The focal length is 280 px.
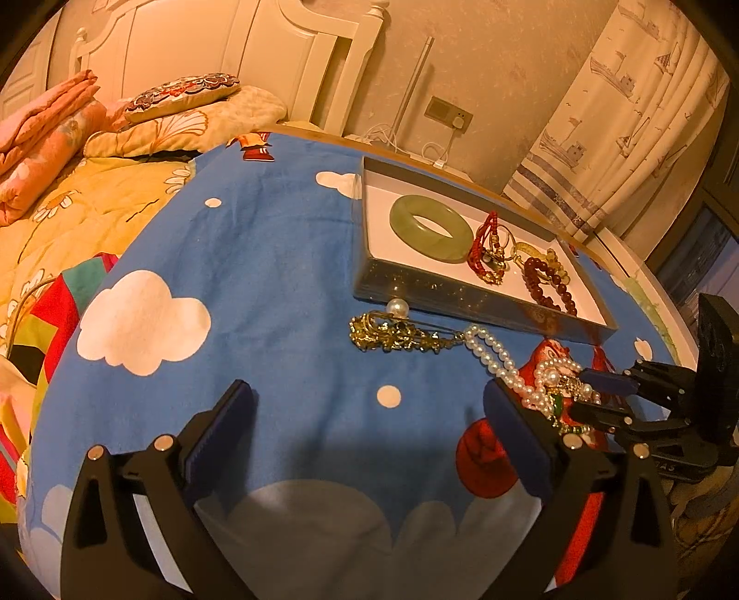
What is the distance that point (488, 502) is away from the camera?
0.361ft

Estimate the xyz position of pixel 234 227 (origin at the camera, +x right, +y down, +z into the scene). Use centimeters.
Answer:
(-9.2, -5.2, 17.5)

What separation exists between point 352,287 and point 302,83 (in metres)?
0.980

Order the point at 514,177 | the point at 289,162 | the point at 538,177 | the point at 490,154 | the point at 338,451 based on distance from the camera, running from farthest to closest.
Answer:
the point at 490,154 → the point at 514,177 → the point at 538,177 → the point at 289,162 → the point at 338,451

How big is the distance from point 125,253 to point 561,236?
627 millimetres

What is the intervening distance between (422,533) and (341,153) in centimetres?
37.5

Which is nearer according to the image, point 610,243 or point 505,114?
point 610,243

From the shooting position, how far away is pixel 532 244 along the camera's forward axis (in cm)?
34.2

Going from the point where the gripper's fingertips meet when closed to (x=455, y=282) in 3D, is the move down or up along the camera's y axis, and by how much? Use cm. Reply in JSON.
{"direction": "up", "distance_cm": 4.8}

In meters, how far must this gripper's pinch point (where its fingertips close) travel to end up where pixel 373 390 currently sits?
0.011

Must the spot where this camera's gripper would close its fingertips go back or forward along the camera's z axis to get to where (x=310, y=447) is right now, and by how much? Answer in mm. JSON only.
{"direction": "back", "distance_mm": 22}

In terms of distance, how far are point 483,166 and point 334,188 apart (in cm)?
102.0

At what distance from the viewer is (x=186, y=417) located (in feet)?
0.315

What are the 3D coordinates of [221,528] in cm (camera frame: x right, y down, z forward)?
(-5.6, 8.5, 7.2)

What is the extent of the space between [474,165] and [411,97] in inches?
14.92

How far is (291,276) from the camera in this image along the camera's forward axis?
0.167 m

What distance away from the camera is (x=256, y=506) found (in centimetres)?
8.4

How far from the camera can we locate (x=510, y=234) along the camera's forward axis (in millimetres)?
324

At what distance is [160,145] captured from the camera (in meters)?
0.487

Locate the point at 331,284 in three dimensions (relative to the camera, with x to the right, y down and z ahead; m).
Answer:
(-0.022, -0.012, 0.173)

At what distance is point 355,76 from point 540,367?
99.4 cm

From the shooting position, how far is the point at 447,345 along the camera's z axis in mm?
171

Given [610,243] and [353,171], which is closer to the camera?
[353,171]

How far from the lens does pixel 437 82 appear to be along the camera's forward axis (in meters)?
0.778

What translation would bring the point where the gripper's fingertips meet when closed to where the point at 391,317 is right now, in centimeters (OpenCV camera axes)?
(1.3, -2.7, 3.2)

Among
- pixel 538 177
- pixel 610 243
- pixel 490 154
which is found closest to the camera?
pixel 610 243

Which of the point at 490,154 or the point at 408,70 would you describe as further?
the point at 490,154
